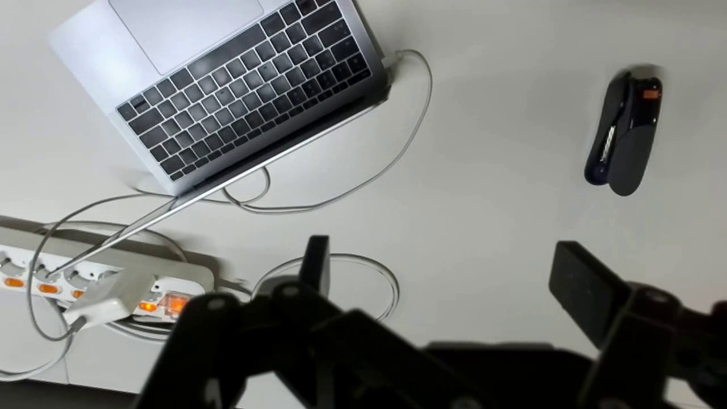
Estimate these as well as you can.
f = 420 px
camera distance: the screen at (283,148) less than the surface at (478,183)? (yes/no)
Yes.
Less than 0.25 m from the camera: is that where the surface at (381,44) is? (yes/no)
No.
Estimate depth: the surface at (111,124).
0.491 m.
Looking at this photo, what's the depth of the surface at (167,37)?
0.443 m.
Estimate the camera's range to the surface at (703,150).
0.509 m.
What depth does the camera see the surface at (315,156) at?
0.510 m.
